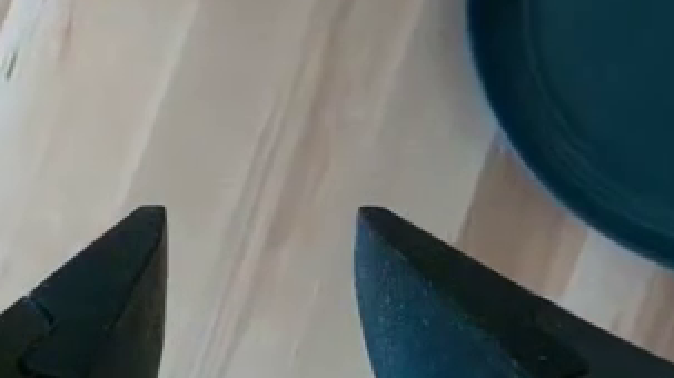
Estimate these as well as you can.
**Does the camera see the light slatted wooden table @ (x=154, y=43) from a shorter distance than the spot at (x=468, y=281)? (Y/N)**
N

